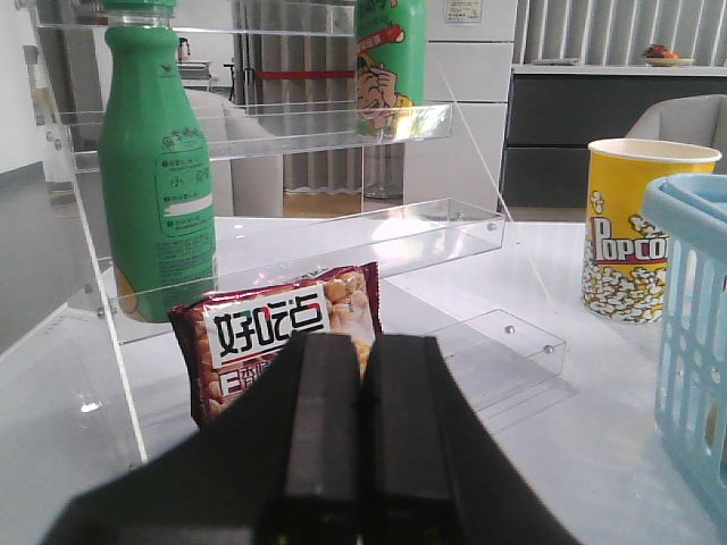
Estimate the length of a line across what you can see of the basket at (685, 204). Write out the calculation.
Physical span ≈ 20.2 cm
Opposite edges: (684, 174), (684, 475)
Span in pixels = 475 − 174 = 301 px
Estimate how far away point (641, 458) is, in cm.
39.4
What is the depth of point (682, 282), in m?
0.36
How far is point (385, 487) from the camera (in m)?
0.07
